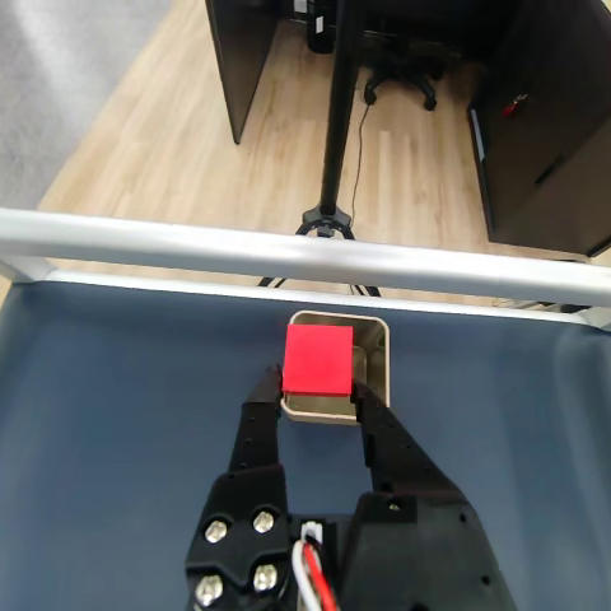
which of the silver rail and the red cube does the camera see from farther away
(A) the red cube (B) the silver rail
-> (B)
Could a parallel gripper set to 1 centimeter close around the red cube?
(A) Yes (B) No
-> (B)
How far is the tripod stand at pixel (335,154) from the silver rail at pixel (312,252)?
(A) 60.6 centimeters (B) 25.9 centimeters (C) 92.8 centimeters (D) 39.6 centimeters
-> (B)
